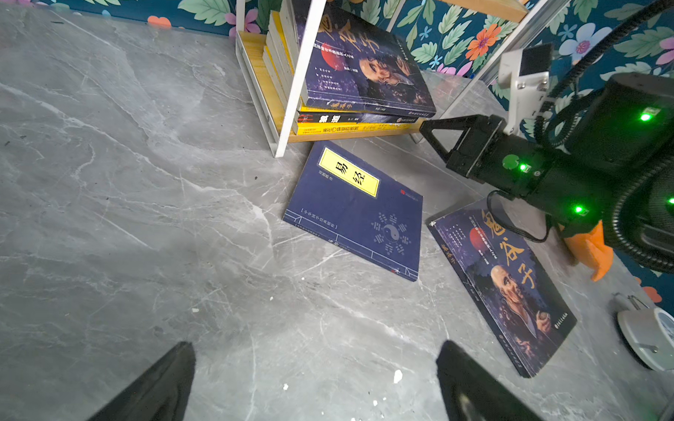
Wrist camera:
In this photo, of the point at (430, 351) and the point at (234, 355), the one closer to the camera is the point at (234, 355).
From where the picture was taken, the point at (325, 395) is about 22.9 cm away.
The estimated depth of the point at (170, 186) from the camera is 25.8 cm.
